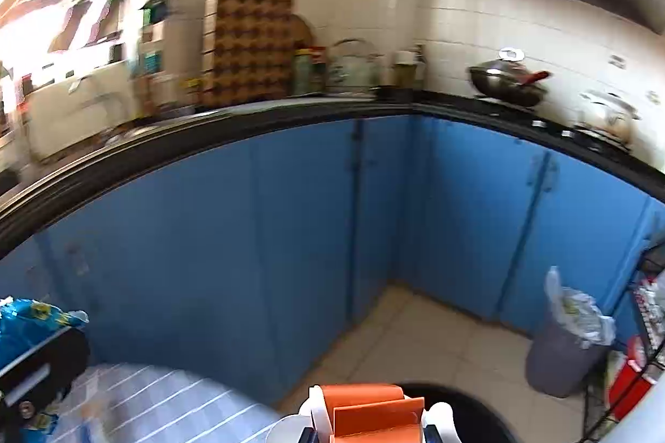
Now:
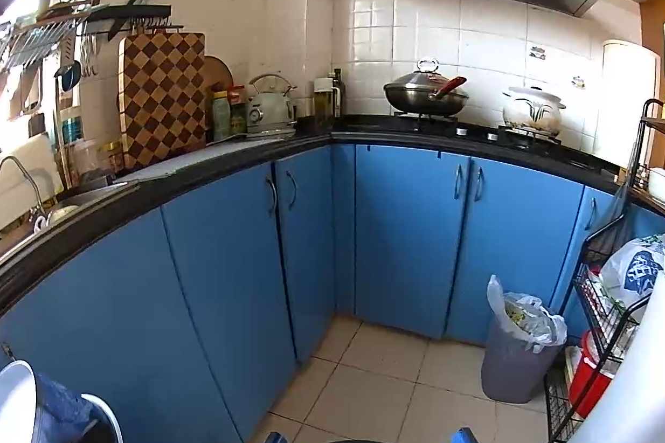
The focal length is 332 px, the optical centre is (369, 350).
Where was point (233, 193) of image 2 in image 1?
[319, 141]
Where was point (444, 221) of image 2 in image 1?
[513, 206]
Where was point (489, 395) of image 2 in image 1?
[530, 384]
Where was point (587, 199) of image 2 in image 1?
[650, 211]
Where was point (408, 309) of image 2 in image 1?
[464, 286]
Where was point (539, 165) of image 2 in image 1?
[610, 169]
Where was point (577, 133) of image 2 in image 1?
[647, 145]
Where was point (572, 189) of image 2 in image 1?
[637, 198]
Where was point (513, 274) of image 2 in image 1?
[571, 269]
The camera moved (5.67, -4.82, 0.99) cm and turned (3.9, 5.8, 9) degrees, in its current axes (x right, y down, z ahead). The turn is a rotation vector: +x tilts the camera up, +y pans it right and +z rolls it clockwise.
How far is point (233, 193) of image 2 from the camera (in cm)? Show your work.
Same point in image 1: (319, 141)
Lens distortion: too large to triangulate
Estimated depth ≈ 60.9 cm
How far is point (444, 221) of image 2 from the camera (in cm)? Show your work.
Same point in image 1: (513, 206)
Lens distortion: too large to triangulate
Estimated depth ≈ 101.1 cm
